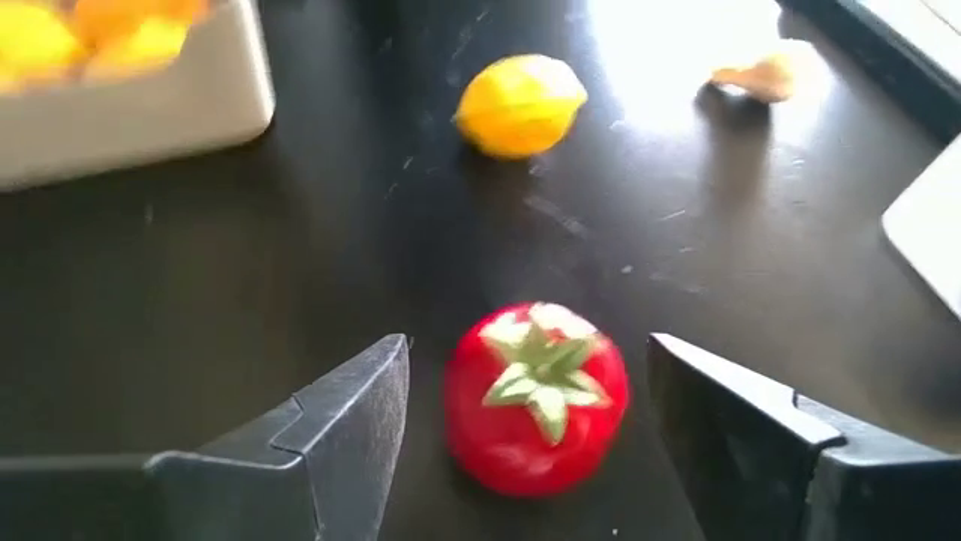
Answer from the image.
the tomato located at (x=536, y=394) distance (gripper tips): 2 inches
